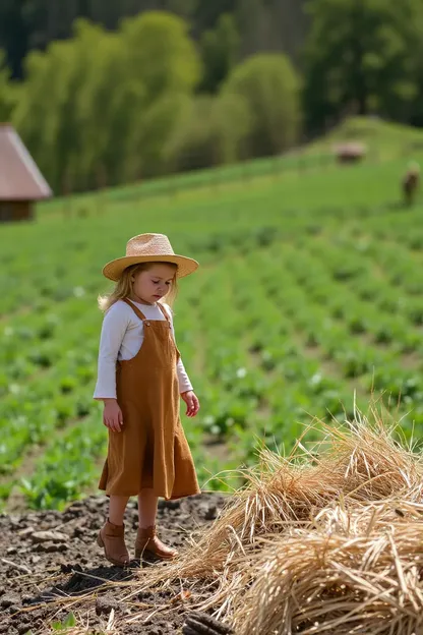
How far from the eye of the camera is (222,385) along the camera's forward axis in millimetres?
12219

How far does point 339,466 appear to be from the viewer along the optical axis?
4875mm

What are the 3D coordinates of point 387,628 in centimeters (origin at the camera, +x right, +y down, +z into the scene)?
(64, 114, 347)

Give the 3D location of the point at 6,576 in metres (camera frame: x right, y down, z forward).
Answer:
(-1.13, 1.42, 5.22)

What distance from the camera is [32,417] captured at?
1057 centimetres

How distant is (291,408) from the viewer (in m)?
10.2

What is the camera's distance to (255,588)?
375cm

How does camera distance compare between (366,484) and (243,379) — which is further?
(243,379)

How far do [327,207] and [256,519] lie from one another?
31622 mm

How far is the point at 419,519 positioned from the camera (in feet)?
13.0

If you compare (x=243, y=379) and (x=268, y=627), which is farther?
(x=243, y=379)

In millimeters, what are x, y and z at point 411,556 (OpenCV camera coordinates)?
(765, 912, 3633)

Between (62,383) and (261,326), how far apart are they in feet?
15.3

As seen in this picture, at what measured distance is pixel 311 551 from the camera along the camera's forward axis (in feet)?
12.0

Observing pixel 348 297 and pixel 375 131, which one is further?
pixel 375 131

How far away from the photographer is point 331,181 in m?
46.9

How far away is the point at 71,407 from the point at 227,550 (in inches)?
265

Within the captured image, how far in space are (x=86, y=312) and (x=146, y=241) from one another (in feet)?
46.2

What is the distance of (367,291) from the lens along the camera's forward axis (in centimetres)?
1873

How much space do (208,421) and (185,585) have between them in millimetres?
5387

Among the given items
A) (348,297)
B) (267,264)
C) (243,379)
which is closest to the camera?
(243,379)

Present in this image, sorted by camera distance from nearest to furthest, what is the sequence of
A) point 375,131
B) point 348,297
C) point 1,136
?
point 348,297, point 1,136, point 375,131

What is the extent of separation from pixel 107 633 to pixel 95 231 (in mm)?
31386
